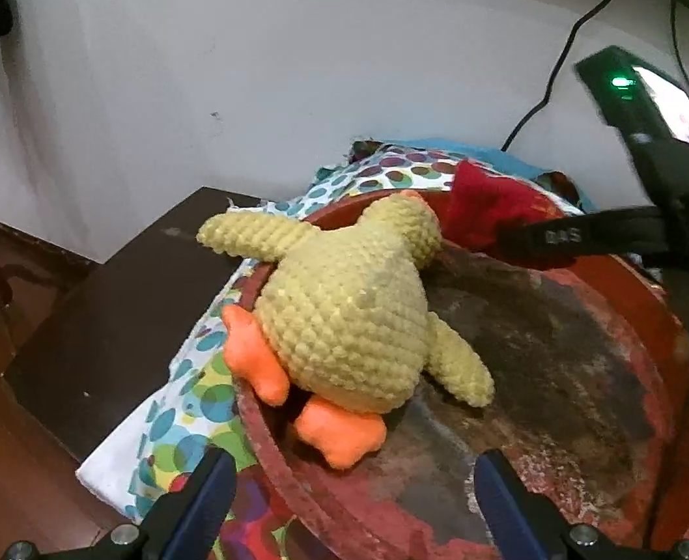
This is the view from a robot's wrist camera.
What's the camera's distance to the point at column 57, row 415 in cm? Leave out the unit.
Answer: 33.3
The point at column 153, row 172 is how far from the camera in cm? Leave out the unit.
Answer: 74.8
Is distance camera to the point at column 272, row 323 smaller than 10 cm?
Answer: No.
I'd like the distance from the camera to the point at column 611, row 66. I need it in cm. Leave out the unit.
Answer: 13.3
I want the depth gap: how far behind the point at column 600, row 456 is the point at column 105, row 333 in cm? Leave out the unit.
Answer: 23.6
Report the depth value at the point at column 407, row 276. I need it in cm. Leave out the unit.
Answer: 19.9
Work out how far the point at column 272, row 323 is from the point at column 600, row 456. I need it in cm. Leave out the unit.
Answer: 20.6
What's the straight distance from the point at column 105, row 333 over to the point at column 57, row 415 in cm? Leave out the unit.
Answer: 12.2
